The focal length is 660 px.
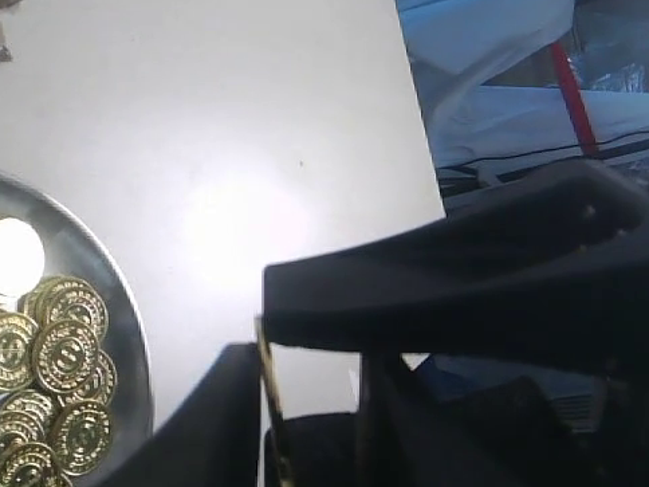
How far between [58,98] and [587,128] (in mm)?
2025

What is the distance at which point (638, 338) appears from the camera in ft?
0.410

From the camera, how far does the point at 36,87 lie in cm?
39.6

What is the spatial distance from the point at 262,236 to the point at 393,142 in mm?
369

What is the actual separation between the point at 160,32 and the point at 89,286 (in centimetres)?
23.2

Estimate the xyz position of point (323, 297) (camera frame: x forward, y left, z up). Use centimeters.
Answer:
(14.0, 0.0, -1.1)

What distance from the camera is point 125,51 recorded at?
1.546 ft

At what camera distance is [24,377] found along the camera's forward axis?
33.9 cm

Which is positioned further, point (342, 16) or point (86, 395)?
point (342, 16)

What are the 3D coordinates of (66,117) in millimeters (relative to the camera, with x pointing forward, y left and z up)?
(411, 162, 79)

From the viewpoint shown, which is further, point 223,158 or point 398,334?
point 223,158

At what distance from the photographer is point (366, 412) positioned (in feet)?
0.393

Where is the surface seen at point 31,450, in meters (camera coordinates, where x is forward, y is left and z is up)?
(0.334, 0.146, -0.103)

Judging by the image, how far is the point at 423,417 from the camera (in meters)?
0.091

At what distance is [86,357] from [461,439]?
32.3 centimetres

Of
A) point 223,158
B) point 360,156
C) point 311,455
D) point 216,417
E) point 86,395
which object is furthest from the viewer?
point 360,156

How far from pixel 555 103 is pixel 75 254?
2.045 meters

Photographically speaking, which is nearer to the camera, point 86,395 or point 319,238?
point 86,395

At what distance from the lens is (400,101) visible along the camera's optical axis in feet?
3.086

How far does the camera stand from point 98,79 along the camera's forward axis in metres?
0.442

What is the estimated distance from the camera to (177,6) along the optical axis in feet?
1.772

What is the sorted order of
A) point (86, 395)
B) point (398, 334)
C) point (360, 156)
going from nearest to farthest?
point (398, 334), point (86, 395), point (360, 156)

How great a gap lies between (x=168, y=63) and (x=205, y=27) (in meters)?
0.077
